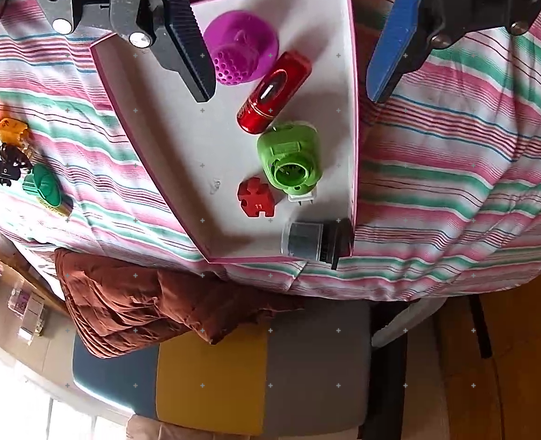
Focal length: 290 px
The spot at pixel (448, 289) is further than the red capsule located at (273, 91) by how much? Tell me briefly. by 337 mm
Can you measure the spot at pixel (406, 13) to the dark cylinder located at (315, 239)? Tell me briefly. ~264 mm
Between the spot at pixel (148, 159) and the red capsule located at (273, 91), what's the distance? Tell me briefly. My estimate is 139 mm.
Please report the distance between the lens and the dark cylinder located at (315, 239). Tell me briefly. 312 mm from the camera.
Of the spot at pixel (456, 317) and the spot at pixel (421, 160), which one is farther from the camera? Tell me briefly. The spot at pixel (456, 317) lies farther out.
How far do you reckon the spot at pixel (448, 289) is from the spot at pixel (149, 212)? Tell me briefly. ~591 mm
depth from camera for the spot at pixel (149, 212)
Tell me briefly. Its depth is about 356 mm.
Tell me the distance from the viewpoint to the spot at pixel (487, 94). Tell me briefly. The spot at pixel (487, 94) sits about 187 mm away.
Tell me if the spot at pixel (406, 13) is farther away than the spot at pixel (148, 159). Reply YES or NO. NO
